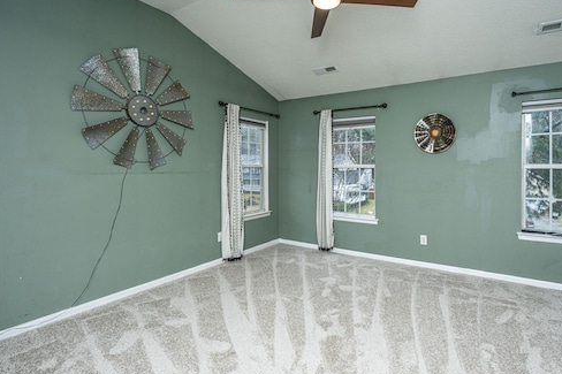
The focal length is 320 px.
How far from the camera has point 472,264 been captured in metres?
3.56

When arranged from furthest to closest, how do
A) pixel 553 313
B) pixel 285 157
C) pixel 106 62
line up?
1. pixel 285 157
2. pixel 106 62
3. pixel 553 313

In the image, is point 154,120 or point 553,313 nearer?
point 553,313

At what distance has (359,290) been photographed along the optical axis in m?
3.24

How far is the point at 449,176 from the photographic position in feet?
12.1

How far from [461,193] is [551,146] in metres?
1.03

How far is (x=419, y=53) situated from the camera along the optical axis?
11.0 feet

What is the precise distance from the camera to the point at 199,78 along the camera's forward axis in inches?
155

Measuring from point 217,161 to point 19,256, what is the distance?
210cm

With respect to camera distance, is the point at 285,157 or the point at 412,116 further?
the point at 285,157

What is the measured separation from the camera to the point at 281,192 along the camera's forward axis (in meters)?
5.26

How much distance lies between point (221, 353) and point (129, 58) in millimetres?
2844

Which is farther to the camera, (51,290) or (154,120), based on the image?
(154,120)

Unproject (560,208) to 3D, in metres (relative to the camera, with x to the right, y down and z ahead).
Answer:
(3.04, 0.24, 3.15)

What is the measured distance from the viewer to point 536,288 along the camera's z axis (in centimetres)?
311

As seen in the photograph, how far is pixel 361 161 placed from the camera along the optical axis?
449 cm

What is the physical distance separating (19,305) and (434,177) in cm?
427

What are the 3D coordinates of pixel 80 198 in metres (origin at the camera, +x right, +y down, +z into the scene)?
(-1.77, 0.10, 3.00)

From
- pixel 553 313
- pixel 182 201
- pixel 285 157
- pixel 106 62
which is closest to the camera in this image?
pixel 553 313

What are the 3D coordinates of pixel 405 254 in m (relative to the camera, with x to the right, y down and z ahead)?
(1.67, 0.90, 4.06)

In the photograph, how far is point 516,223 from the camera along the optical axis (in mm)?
3277

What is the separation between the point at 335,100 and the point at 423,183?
175cm

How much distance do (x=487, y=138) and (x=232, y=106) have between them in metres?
3.16
